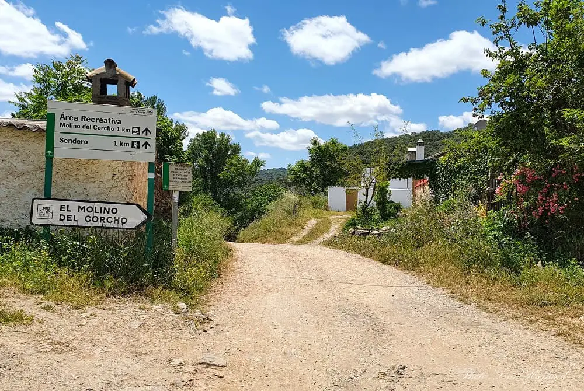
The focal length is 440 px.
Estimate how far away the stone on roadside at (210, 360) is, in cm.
429.7
